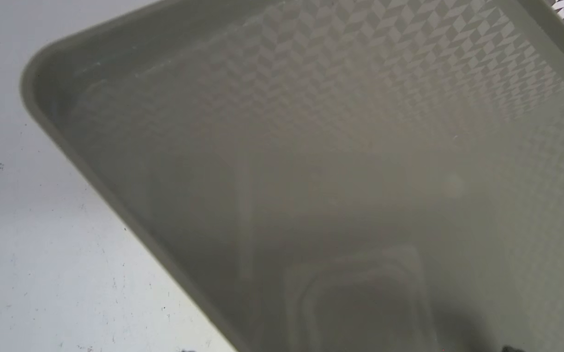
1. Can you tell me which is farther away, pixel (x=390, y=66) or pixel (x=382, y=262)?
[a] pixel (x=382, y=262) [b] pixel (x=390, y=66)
b
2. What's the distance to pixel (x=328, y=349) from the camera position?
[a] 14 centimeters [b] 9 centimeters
b
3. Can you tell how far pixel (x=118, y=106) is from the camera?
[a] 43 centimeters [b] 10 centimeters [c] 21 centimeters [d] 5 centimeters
b
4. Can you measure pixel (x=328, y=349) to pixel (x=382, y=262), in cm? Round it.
3 centimeters.
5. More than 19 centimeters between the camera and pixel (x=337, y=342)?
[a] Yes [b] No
b
